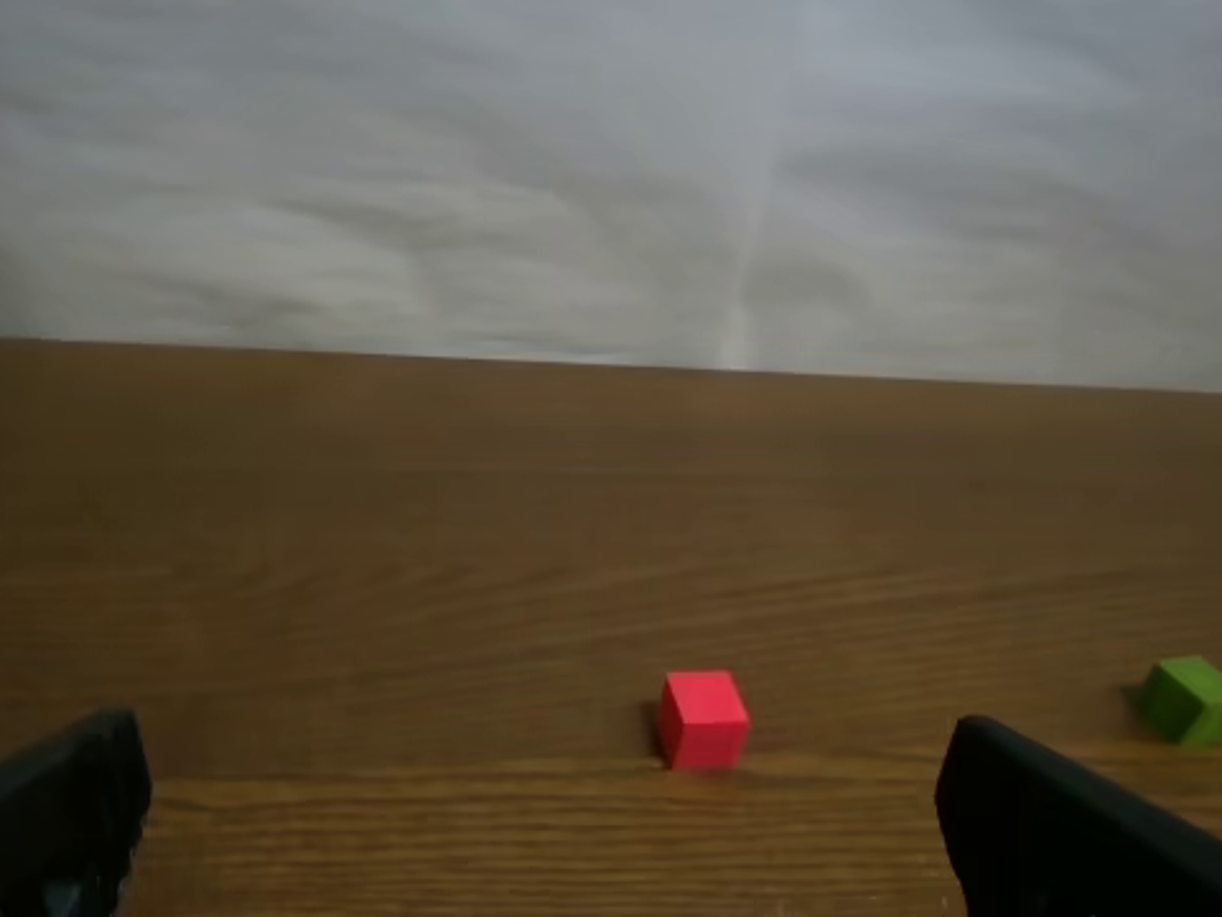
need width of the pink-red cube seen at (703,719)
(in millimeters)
About 35mm.

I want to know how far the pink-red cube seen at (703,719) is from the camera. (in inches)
About 12.2in.

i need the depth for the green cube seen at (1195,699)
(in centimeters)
About 35.1cm.

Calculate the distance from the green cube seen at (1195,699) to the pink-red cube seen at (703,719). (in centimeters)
About 22.4cm.

